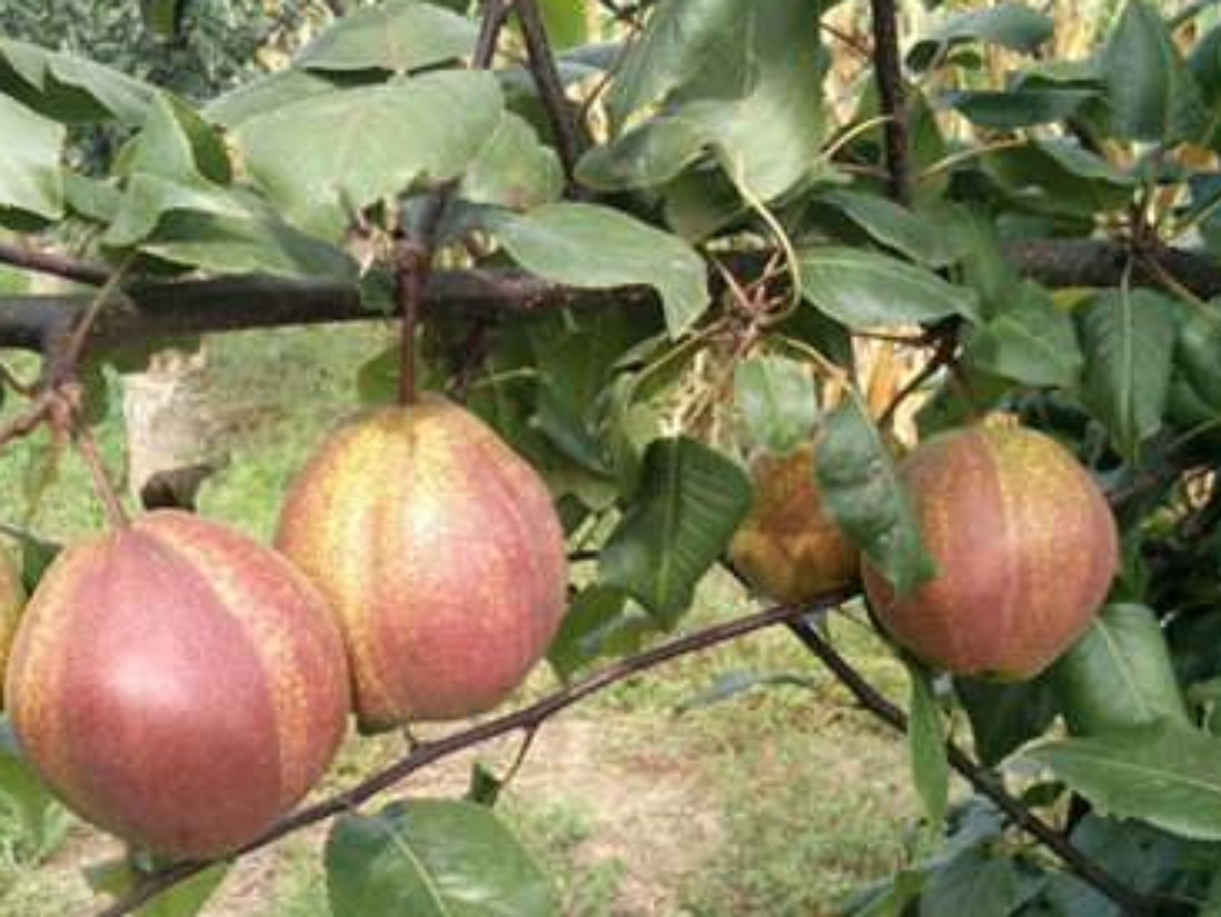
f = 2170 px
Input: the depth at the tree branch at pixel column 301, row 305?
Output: About 56.2 cm.
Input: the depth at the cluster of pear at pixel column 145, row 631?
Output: About 48.1 cm.
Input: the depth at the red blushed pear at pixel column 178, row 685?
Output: About 47.7 cm.
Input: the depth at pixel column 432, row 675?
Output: About 52.3 cm.
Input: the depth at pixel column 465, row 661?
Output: About 52.0 cm.
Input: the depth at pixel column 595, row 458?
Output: About 66.7 cm.
